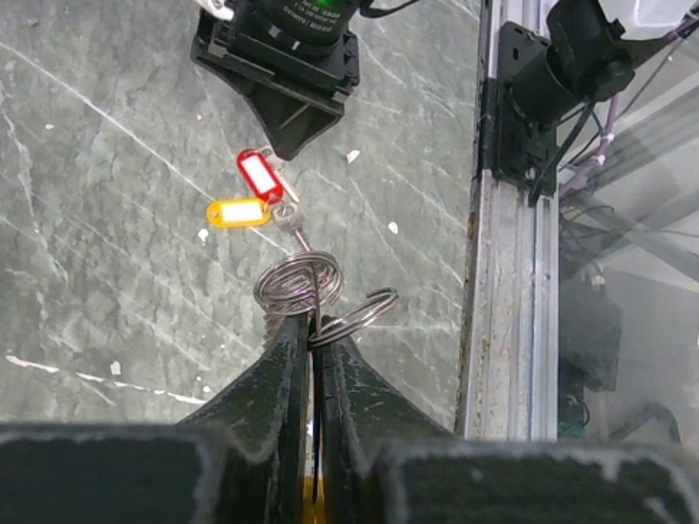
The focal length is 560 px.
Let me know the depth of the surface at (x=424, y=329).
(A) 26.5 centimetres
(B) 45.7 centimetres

(B)

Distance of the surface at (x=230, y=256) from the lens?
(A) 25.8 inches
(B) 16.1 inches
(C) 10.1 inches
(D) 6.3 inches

(B)

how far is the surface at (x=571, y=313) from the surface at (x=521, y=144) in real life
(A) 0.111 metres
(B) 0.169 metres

(B)

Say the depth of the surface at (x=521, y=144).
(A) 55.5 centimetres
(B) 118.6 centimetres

(A)

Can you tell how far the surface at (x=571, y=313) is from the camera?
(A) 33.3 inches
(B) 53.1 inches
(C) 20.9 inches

(C)

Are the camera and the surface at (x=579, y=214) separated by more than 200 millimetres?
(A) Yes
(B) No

(A)

